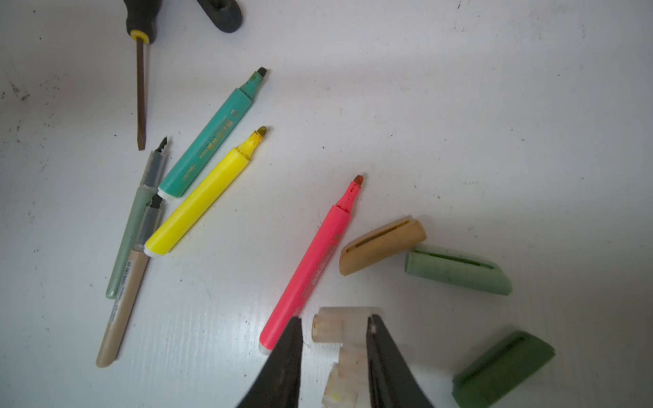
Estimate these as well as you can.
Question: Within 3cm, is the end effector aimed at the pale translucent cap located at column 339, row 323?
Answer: no

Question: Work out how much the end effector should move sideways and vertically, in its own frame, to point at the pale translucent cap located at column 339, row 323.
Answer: 0.4cm right, 4.4cm down

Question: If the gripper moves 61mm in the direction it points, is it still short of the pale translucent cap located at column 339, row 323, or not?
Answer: no

